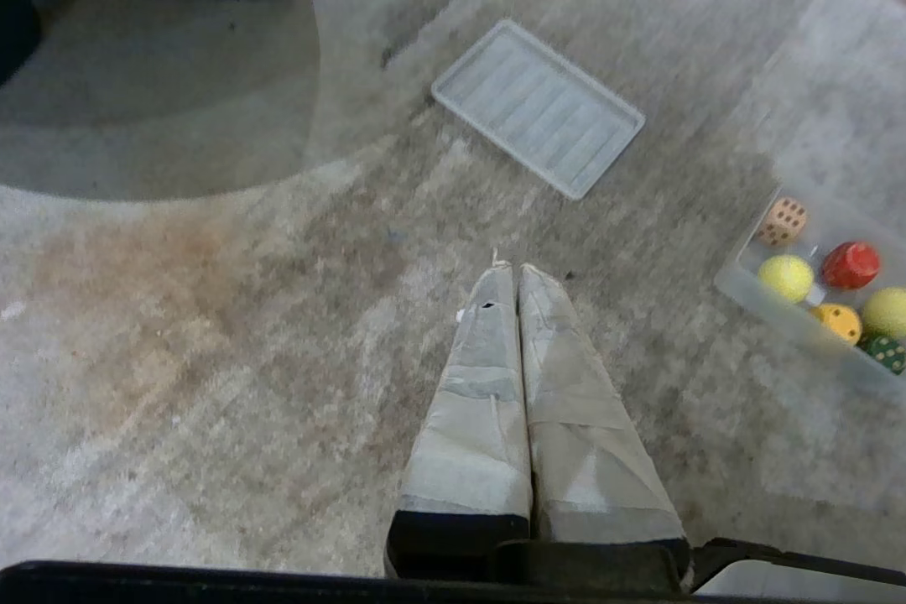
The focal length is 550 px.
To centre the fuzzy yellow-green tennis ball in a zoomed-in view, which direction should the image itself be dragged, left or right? left
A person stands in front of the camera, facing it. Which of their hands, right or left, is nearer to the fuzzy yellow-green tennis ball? left
